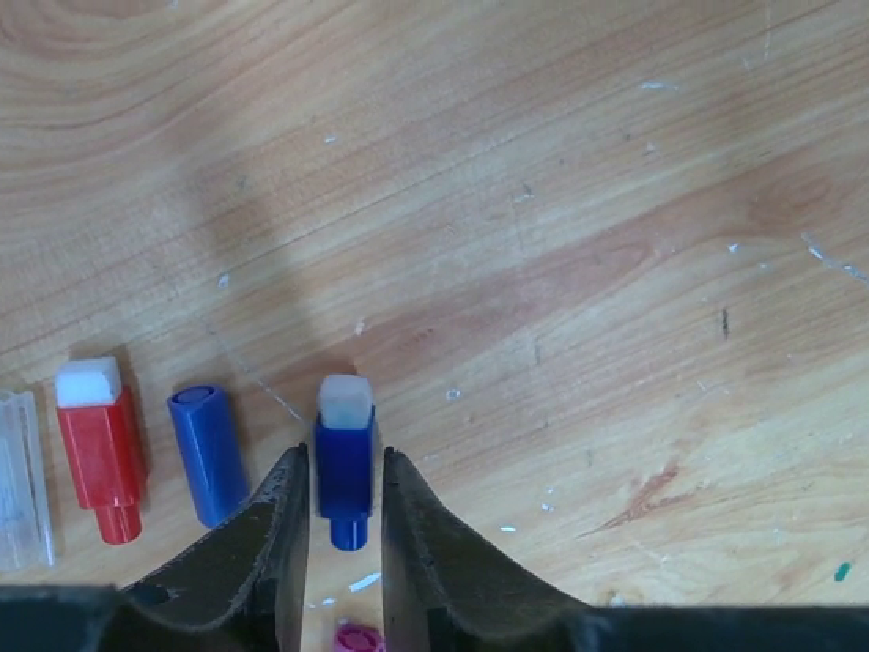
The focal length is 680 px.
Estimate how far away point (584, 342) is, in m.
0.153
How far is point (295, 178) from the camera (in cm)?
13.5
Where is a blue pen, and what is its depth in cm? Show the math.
Position in the image: (348, 429)
Opposite edges: (317, 463), (373, 463)
Size in the image = 373 - 317 = 56 px
Real size ≈ 1.2 cm
Depth = focal length * real size / size in the image = 680 * 1.2 / 56 = 14.6 cm
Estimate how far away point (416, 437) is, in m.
0.158
